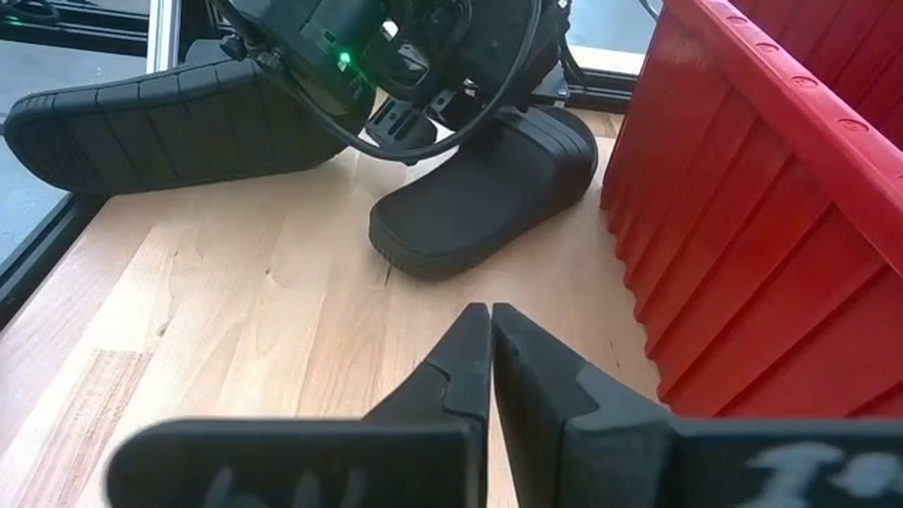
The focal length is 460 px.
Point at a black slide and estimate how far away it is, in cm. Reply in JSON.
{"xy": [195, 124], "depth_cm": 34.3}
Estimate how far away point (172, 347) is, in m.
0.29
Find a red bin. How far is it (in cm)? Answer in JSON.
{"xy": [754, 185], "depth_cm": 21.4}
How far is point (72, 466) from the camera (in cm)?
23.6
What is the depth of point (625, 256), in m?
0.38
